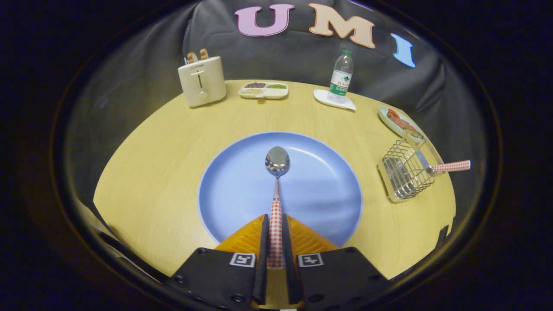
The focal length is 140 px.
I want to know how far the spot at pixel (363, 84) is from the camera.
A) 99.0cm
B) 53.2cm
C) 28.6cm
B
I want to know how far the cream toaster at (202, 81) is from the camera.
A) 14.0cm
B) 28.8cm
B
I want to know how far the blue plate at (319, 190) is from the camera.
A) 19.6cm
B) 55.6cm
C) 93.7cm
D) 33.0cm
A
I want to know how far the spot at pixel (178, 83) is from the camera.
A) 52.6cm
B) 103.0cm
A
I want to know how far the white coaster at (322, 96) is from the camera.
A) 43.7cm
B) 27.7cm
A
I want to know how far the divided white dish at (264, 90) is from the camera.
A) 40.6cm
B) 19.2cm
A
